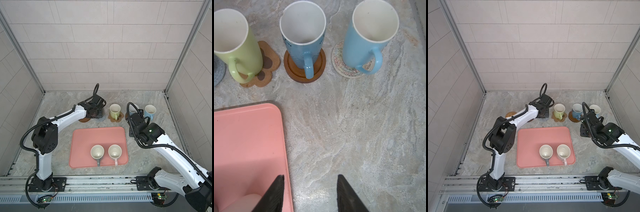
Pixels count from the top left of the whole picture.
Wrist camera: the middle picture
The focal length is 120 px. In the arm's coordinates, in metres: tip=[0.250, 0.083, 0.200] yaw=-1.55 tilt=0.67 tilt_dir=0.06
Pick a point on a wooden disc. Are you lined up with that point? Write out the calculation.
Wooden disc: pixel (318, 71)
Going straight down, the gripper lands at: (309, 154)
Gap right in the image ≈ 0.027 m
Gap up in the image ≈ 0.190 m
Image right, in the arm's axes = (cos(yaw), sin(yaw)) = (cos(-1.55), sin(-1.55)) = (0.021, -1.000)
Image up, in the arm's axes = (-sin(yaw), cos(yaw)) = (1.000, 0.021)
Move = gap right × image right + gap up × image up = 0.027 × (0.021, -1.000) + 0.190 × (1.000, 0.021) = (0.191, -0.023) m
Target = tip + move = (0.250, 0.083) + (0.191, -0.023) = (0.441, 0.060) m
Distance to move = √(0.191² + (-0.023)²) = 0.192 m
Lined up (within 0.02 m)? 0.192 ≥ 0.02, so no
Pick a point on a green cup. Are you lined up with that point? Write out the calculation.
Green cup: pixel (252, 55)
Going straight down, the gripper lands at: (309, 154)
Gap right in the image ≈ -0.111 m
Gap up in the image ≈ 0.187 m
Image right, in the arm's axes = (cos(yaw), sin(yaw)) = (cos(-1.55), sin(-1.55)) = (0.021, -1.000)
Image up, in the arm's axes = (-sin(yaw), cos(yaw)) = (1.000, 0.021)
Move = gap right × image right + gap up × image up = -0.111 × (0.021, -1.000) + 0.187 × (1.000, 0.021) = (0.185, 0.115) m
Target = tip + move = (0.250, 0.083) + (0.185, 0.115) = (0.435, 0.198) m
Distance to move = √(0.185² + 0.115²) = 0.218 m
Lined up (within 0.02 m)? 0.218 ≥ 0.02, so no
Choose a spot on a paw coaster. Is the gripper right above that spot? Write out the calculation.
Paw coaster: pixel (271, 64)
Going straight down, the gripper lands at: (309, 154)
Gap right in the image ≈ -0.098 m
Gap up in the image ≈ 0.212 m
Image right, in the arm's axes = (cos(yaw), sin(yaw)) = (cos(-1.55), sin(-1.55)) = (0.021, -1.000)
Image up, in the arm's axes = (-sin(yaw), cos(yaw)) = (1.000, 0.021)
Move = gap right × image right + gap up × image up = -0.098 × (0.021, -1.000) + 0.212 × (1.000, 0.021) = (0.210, 0.102) m
Target = tip + move = (0.250, 0.083) + (0.210, 0.102) = (0.460, 0.185) m
Distance to move = √(0.210² + 0.102²) = 0.233 m
Lined up (within 0.02 m)? 0.233 ≥ 0.02, so no
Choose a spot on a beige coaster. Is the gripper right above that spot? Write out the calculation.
Beige coaster: pixel (338, 62)
Going straight down, the gripper lands at: (309, 154)
Gap right in the image ≈ 0.080 m
Gap up in the image ≈ 0.216 m
Image right, in the arm's axes = (cos(yaw), sin(yaw)) = (cos(-1.55), sin(-1.55)) = (0.021, -1.000)
Image up, in the arm's axes = (-sin(yaw), cos(yaw)) = (1.000, 0.021)
Move = gap right × image right + gap up × image up = 0.080 × (0.021, -1.000) + 0.216 × (1.000, 0.021) = (0.218, -0.075) m
Target = tip + move = (0.250, 0.083) + (0.218, -0.075) = (0.468, 0.008) m
Distance to move = √(0.218² + (-0.075)²) = 0.231 m
Lined up (within 0.02 m)? 0.231 ≥ 0.02, so no
